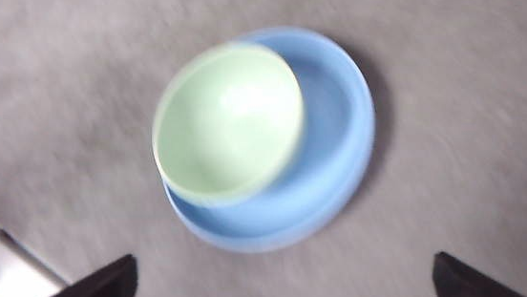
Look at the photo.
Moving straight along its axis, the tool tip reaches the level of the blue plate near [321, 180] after 0.217 m.
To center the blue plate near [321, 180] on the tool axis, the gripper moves 0.029 m to the right and 0.067 m down.
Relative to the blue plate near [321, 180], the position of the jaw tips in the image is lower.
